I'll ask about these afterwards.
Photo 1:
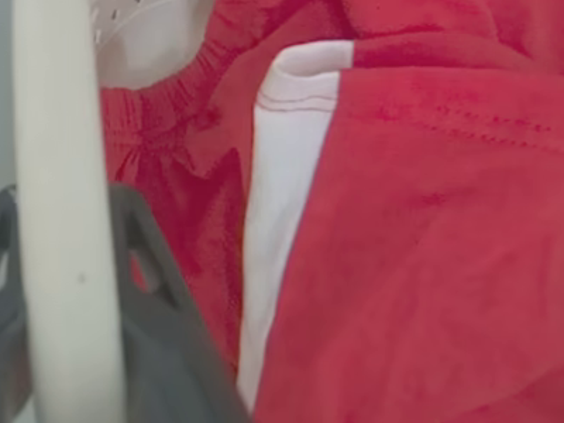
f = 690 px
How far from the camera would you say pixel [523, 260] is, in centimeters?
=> 17.2 cm
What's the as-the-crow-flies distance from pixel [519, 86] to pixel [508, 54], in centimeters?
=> 0.9 cm
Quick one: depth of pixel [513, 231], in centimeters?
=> 17.1 cm
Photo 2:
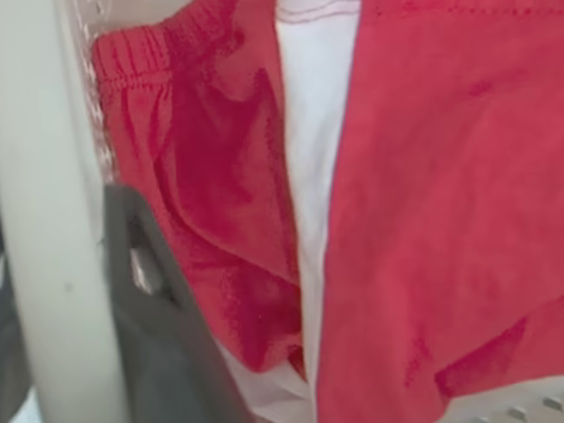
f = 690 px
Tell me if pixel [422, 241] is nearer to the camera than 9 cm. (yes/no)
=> no
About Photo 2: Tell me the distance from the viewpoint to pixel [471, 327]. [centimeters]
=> 18.0 cm
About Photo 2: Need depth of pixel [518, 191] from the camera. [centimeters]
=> 17.3 cm
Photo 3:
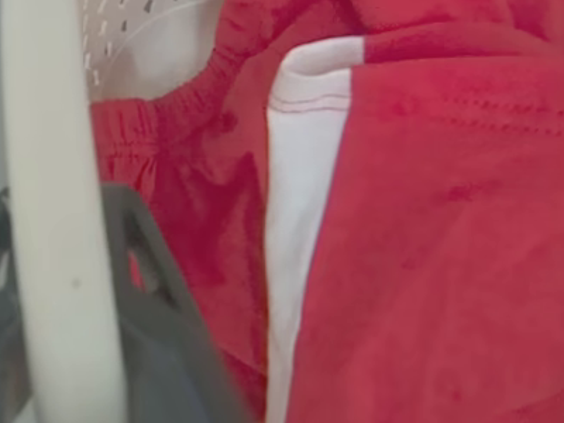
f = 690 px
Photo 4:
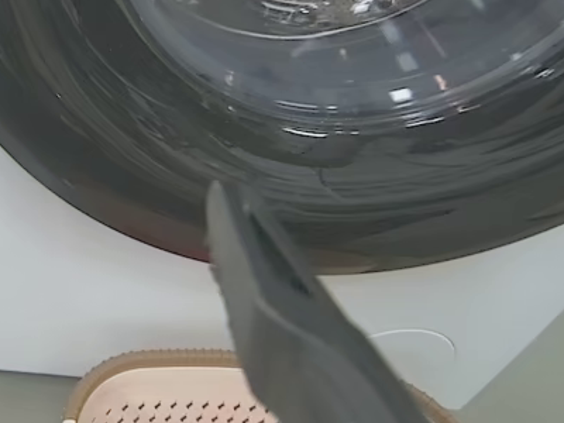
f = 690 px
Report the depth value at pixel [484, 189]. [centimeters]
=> 45.4 cm
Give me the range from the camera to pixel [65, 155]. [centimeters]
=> 37.4 cm
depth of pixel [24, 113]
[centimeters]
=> 34.7 cm
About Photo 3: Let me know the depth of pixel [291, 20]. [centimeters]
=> 18.4 cm
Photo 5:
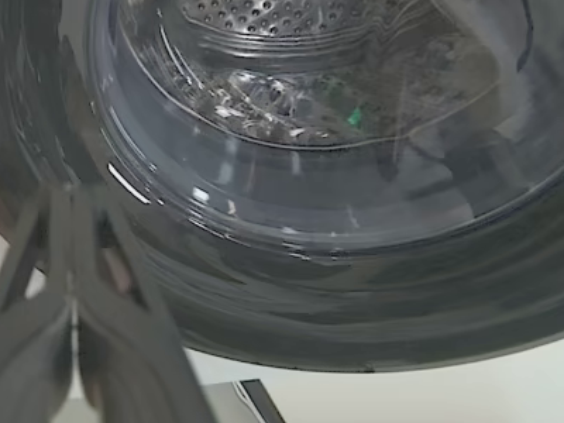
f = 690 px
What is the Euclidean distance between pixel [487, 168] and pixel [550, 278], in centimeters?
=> 7.6 cm
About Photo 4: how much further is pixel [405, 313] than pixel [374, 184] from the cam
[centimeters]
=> 17.1 cm
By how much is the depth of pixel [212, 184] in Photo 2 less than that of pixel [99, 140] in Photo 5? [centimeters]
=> 23.7 cm
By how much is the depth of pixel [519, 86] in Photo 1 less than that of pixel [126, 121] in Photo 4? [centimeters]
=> 20.8 cm
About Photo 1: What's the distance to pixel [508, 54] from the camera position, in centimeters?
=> 17.2 cm
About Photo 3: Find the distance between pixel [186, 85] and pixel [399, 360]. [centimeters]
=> 8.6 cm
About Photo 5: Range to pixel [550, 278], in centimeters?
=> 48.3 cm
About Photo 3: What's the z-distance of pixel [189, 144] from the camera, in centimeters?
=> 18.7 cm
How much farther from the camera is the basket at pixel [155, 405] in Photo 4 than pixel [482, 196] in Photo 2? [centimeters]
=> 33.1 cm
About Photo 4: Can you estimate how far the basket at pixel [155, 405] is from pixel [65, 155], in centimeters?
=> 21.0 cm
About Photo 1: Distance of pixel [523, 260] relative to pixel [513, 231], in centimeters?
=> 0.7 cm
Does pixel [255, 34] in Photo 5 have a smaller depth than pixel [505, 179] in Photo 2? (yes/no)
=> no
